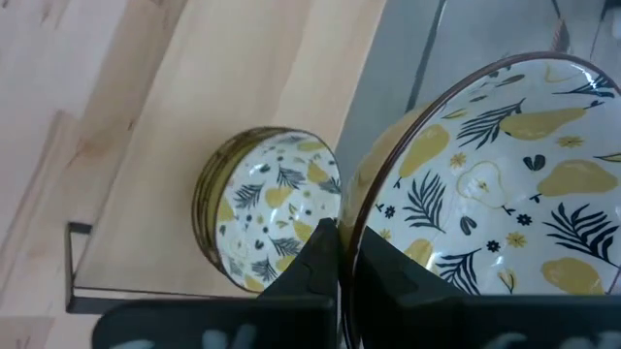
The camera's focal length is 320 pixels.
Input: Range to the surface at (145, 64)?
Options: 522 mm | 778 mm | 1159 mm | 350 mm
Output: 350 mm
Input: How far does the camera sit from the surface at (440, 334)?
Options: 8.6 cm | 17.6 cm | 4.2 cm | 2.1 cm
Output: 4.2 cm
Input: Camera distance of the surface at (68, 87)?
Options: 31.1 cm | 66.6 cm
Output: 31.1 cm
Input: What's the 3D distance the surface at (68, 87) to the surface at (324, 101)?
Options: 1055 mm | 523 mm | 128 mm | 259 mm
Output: 259 mm
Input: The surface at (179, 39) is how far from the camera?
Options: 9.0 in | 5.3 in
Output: 9.0 in
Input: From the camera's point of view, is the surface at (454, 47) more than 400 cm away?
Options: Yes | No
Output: No
